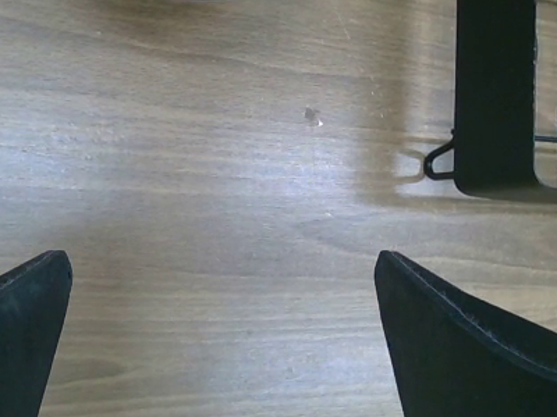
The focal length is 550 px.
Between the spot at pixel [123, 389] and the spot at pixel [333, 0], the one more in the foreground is the spot at pixel [123, 389].
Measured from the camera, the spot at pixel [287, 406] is 0.27 m away.
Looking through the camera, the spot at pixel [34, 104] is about 0.23 m away.
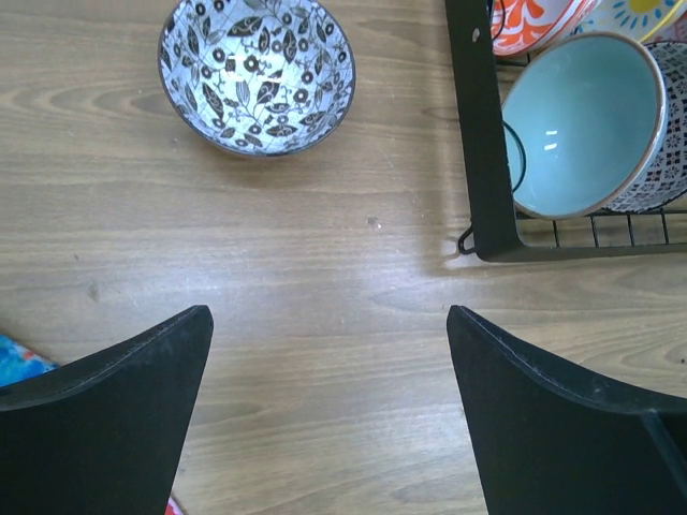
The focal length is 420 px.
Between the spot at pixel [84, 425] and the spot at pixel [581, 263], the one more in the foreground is the spot at pixel [84, 425].
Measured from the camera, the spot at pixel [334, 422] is 0.28 m away.
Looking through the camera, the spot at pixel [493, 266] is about 0.33 m away.
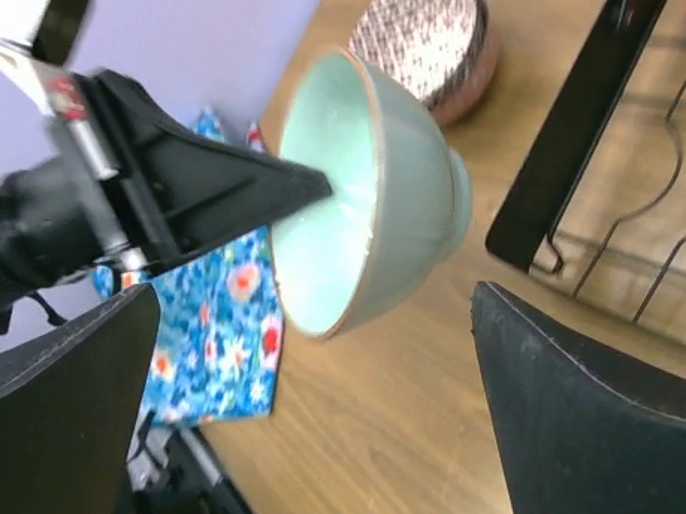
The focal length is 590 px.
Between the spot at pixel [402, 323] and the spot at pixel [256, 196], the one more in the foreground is the spot at pixel [256, 196].
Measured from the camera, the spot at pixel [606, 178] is 0.36 m away.
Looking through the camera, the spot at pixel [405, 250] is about 0.21 m away.
